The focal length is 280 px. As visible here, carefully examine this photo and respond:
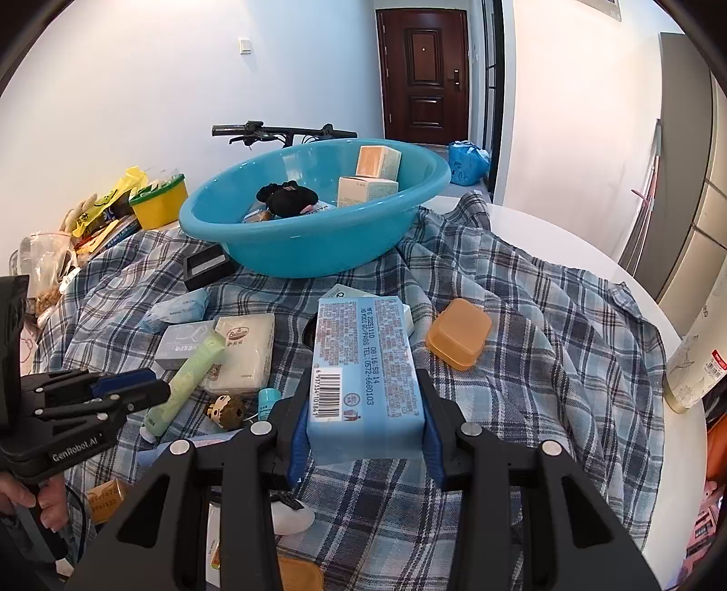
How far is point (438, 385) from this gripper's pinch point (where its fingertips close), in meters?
0.064

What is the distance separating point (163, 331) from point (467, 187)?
2599mm

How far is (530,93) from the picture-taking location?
2.798 ft

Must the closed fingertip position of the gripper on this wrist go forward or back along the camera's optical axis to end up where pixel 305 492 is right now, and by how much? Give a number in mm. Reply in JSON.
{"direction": "forward", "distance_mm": 19}

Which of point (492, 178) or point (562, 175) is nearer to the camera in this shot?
point (562, 175)

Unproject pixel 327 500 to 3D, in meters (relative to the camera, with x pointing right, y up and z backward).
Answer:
(-0.021, -0.123, -0.143)

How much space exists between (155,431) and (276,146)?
154.9 centimetres

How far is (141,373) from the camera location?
163 mm

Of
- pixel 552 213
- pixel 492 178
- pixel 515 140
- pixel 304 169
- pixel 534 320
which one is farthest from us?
pixel 492 178

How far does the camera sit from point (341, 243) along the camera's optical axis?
0.253 m

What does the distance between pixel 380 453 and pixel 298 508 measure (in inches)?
3.00

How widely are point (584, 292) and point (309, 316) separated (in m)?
0.308

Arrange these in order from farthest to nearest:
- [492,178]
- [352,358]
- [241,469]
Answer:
[492,178]
[352,358]
[241,469]

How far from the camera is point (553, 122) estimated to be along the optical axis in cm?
90.6

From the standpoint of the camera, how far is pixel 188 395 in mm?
185

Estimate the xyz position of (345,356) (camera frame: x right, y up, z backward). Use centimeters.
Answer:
(-0.7, -2.1, -10.9)

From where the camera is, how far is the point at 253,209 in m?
0.387

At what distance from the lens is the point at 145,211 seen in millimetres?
452

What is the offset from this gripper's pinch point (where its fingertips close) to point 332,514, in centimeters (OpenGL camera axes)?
(-1.9, -9.4, -0.7)

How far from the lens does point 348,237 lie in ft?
0.817

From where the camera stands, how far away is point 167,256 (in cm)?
34.8

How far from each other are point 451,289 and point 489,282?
5.0 centimetres

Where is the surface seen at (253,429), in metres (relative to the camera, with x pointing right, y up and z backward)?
(-0.032, -0.038, -0.073)

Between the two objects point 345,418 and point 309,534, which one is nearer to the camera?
point 345,418

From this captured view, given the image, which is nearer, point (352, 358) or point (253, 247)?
point (352, 358)

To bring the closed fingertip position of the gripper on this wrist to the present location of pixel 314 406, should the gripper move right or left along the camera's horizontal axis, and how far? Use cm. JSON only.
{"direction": "left", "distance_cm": 1.7}

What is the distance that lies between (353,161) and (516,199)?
1.257 metres
